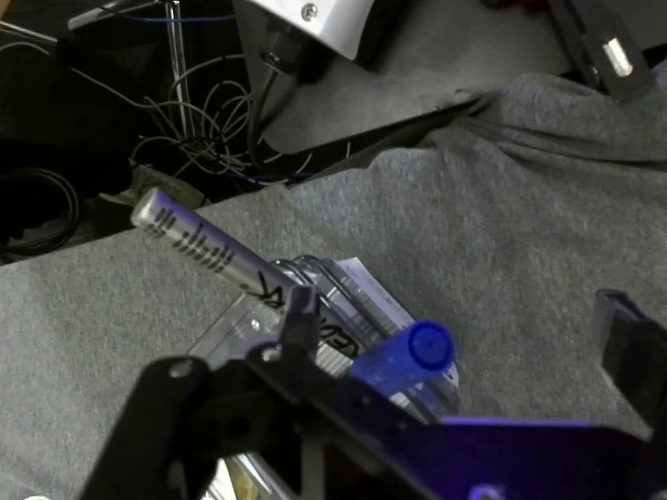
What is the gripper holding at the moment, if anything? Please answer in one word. Nothing
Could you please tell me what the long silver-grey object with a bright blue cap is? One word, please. Marker
What is the true 3D distance from point (x=206, y=417) to the marker located at (x=246, y=271)? around 8.6 cm
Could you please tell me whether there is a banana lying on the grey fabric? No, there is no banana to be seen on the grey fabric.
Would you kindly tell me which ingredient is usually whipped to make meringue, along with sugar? Egg whites
